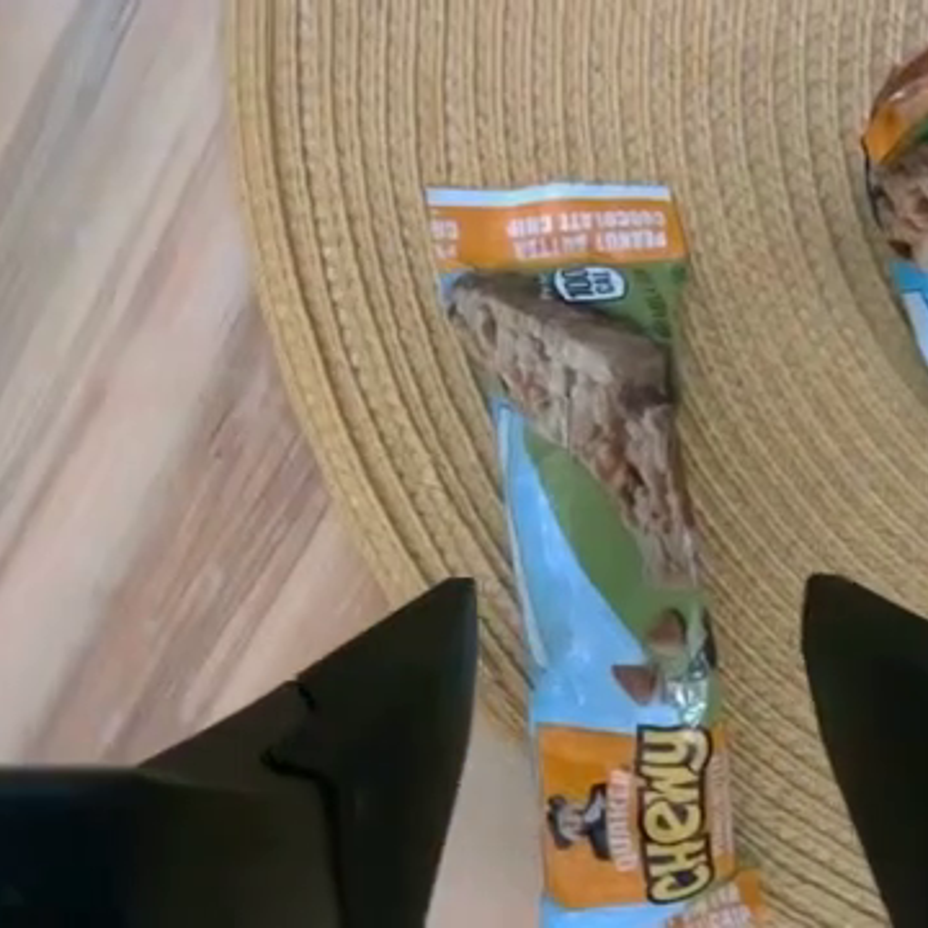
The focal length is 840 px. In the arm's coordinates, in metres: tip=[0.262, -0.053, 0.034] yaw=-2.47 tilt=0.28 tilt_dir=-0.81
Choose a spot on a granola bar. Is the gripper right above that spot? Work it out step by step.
Granola bar: pixel (591, 465)
Where the gripper would land: (640, 583)
Error right in the picture ≈ -0.007 m
Error up in the picture ≈ 0.018 m
Picture right, in the arm's axes = (cos(yaw), sin(yaw)) = (cos(-2.47), sin(-2.47)) = (-0.783, -0.622)
Picture up, in the arm's axes = (-sin(yaw), cos(yaw)) = (0.622, -0.783)
Move = error right · picture right + error up · picture up = -0.007 · (-0.783, -0.622) + 0.018 · (0.622, -0.783) = (0.017, -0.010) m
New position = tip + move = (0.262, -0.053) + (0.017, -0.010) = (0.279, -0.063) m
Length of the move = √(0.017² + (-0.010)²) = 0.01972 m
Lined up (within 0.02 m)? 0.01972 < 0.02, so yes
